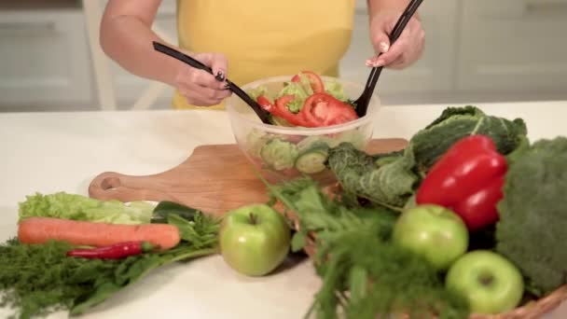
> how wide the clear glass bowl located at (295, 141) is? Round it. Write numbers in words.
Eighteen centimetres
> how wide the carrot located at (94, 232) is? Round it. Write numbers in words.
Three centimetres
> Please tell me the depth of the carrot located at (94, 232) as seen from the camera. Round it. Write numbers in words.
One hundred twenty-four centimetres
